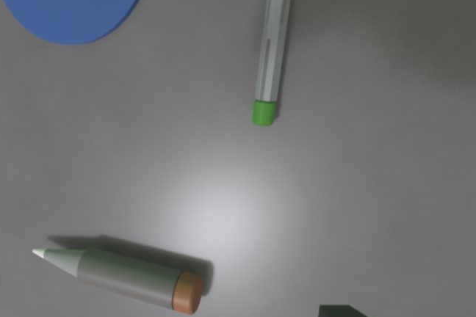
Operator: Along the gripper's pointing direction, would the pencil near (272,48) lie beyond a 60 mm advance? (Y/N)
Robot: Y.
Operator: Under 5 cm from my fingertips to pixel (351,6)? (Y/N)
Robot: N.
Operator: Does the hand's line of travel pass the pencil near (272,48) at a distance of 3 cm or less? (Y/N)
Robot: N.
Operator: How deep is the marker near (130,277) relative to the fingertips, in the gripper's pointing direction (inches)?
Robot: 3.8 in.
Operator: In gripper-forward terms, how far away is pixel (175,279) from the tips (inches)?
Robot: 3.6 in.
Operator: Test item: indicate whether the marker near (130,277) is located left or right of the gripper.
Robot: Left.
